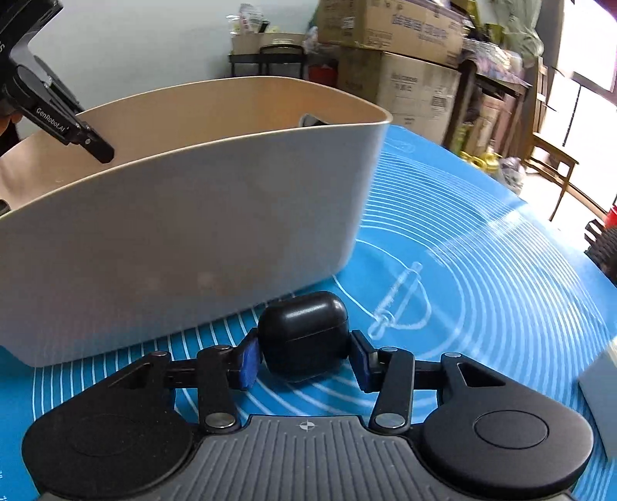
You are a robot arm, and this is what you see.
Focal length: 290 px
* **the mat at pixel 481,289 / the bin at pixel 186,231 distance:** 224 millimeters
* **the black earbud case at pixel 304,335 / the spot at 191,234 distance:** 63 millimeters
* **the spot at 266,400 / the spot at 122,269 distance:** 98 millimeters
